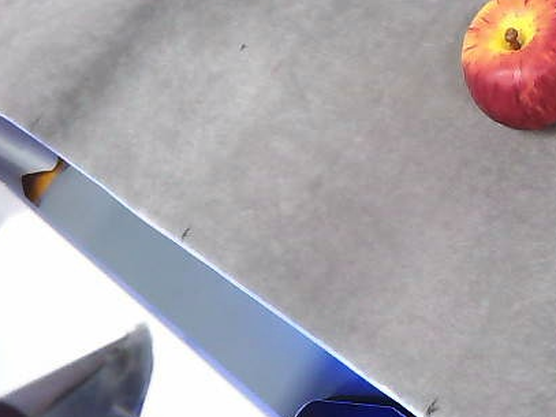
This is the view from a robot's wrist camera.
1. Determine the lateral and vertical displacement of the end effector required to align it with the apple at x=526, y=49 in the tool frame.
8.3 centimeters right / 4.2 centimeters up
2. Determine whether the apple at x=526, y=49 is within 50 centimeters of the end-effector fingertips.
Yes
